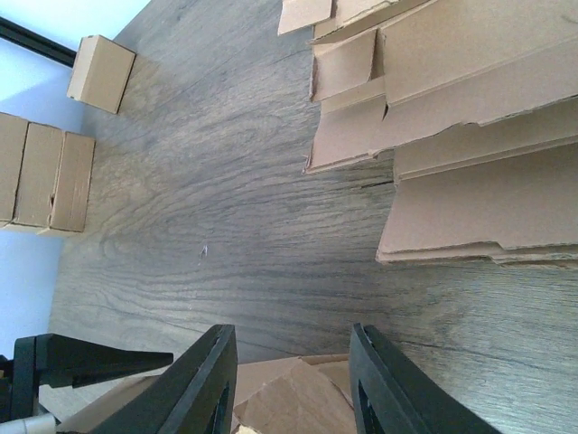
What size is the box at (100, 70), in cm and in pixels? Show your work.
Actual size ≈ 10.9 cm
Endpoints: (90, 104), (110, 41)
Size in the image = √((110 − 90)² + (104 − 41)²) = 66 px
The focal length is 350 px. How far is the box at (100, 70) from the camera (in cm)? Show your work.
Distance = focal length × actual size / size in the image = 350 × 10.9 / 66 = 57.8 cm
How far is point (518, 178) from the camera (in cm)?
17.2
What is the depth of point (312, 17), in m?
0.276
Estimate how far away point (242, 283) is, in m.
0.323
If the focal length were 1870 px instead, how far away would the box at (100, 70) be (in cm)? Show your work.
Distance = focal length × actual size / size in the image = 1870 × 10.9 / 66 = 308.8 cm
